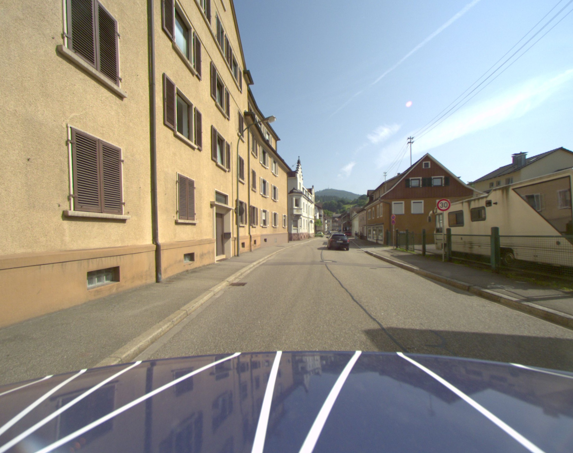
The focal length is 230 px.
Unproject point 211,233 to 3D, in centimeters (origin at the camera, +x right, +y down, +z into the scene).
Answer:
(-337, 32, 1031)

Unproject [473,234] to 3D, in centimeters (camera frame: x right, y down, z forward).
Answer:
(872, 37, 1124)

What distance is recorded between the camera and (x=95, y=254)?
4655mm

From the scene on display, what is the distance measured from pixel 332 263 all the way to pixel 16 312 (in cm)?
1098

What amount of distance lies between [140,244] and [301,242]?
2892 centimetres

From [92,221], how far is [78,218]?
0.25 meters

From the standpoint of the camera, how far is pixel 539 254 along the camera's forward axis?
25.7 ft

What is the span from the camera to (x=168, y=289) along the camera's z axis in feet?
20.7

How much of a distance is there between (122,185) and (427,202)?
89.5ft

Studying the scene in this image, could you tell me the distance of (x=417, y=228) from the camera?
25.4m

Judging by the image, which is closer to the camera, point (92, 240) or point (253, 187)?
point (92, 240)

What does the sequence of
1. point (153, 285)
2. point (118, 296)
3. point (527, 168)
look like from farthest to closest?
point (527, 168) → point (153, 285) → point (118, 296)

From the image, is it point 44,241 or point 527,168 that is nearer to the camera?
point 44,241

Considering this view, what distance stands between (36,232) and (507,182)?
155ft

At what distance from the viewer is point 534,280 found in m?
7.67

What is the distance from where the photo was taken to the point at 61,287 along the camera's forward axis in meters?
3.90

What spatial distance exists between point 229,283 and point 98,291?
3380mm

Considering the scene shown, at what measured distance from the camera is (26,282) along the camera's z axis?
3391 mm

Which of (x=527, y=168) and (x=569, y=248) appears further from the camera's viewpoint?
(x=527, y=168)

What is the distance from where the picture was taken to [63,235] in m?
4.04

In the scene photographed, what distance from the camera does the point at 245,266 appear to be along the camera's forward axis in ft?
35.1

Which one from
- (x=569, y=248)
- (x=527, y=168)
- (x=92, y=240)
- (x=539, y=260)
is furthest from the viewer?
(x=527, y=168)

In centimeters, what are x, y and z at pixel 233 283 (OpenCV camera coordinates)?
(-177, 189, 766)
